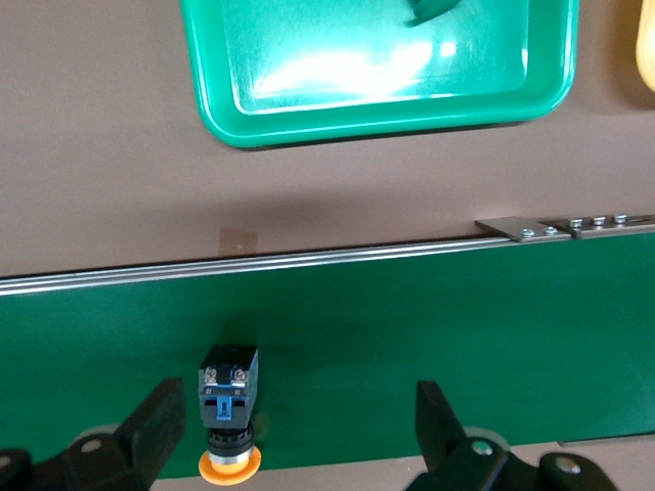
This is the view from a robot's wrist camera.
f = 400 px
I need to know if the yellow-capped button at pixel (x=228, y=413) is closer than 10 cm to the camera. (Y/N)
N
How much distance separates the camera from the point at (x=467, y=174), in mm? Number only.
301
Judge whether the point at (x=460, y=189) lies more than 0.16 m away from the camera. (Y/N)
Y
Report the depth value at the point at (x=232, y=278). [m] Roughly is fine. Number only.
0.24
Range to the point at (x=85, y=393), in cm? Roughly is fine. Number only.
26
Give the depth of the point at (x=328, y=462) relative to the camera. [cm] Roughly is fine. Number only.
28
